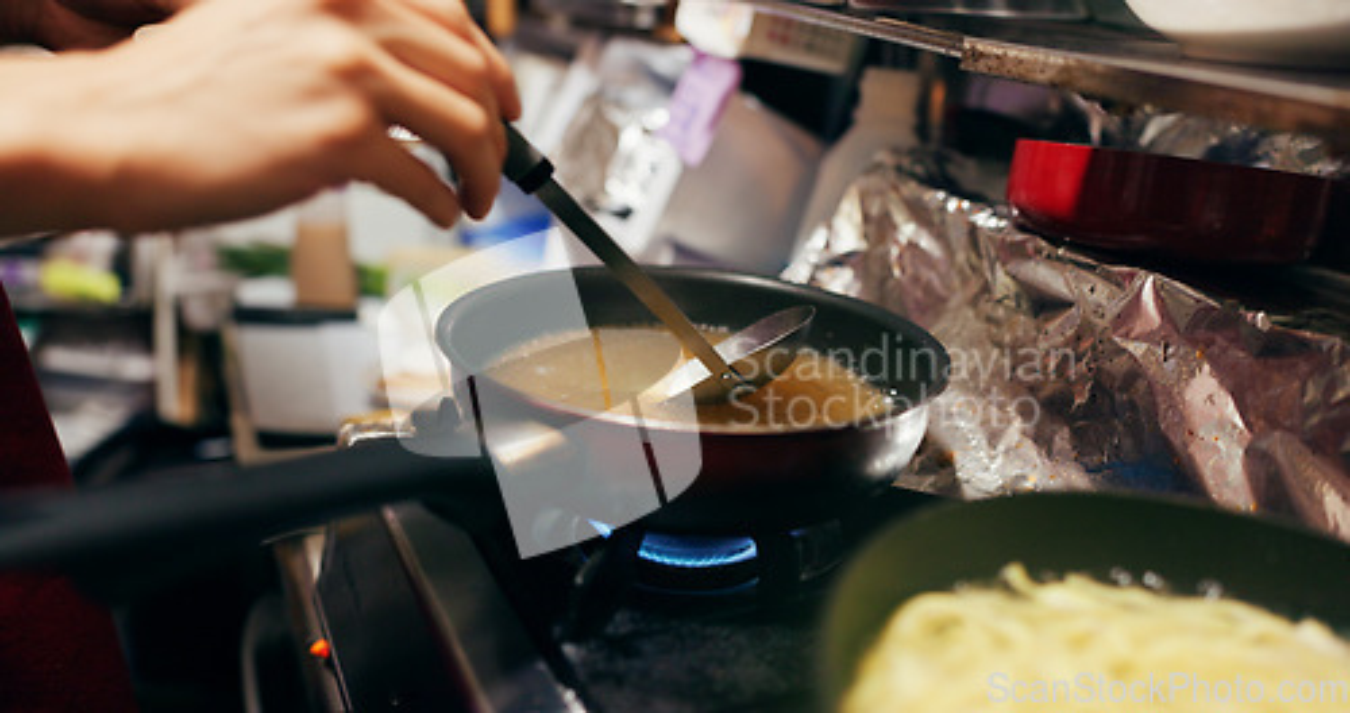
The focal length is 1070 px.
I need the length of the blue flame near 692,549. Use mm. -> 70 mm
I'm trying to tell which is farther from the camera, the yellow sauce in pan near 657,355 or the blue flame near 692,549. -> The yellow sauce in pan
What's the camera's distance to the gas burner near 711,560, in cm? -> 44.4 cm
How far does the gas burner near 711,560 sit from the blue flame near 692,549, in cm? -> 0.9 cm
